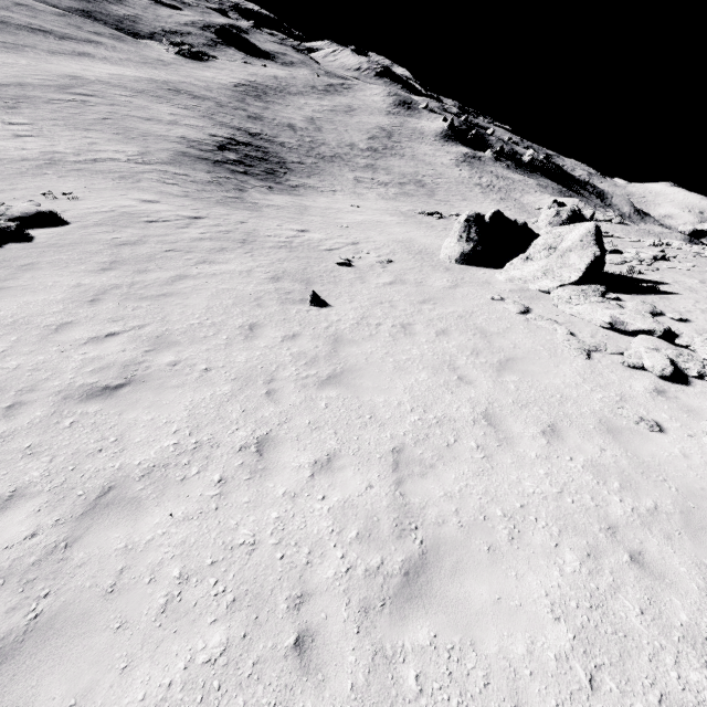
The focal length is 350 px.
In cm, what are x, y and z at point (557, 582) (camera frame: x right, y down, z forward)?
(244, 274, 423)

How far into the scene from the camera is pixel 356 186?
149 ft

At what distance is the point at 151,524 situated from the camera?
14.8 ft

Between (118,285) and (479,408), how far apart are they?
10.2 m

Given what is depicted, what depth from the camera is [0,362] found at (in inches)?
267

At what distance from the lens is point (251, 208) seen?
880 inches

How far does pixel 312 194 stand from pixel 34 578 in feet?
116

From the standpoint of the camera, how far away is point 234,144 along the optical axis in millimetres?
39562

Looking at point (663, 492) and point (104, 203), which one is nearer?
point (663, 492)

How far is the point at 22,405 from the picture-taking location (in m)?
5.95

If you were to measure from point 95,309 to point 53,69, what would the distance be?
62.1 metres

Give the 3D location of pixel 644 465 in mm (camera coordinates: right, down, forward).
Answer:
(4863, 1873, 5906)

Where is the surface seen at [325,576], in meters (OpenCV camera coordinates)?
(-0.33, 2.61, 4.14)

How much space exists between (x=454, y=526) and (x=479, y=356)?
5047 millimetres

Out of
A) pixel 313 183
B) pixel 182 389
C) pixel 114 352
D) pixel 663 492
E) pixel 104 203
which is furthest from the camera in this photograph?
pixel 313 183

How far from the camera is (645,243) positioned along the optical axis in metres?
29.8

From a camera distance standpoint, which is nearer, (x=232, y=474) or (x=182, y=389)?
(x=232, y=474)

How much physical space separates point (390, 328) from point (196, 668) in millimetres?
8020

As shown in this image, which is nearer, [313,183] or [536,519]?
[536,519]

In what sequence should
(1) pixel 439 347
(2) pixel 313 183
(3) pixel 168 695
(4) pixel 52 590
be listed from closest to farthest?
(3) pixel 168 695 < (4) pixel 52 590 < (1) pixel 439 347 < (2) pixel 313 183

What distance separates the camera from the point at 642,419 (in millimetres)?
6781

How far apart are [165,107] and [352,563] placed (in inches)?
2136

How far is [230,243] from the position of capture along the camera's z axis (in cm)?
1508
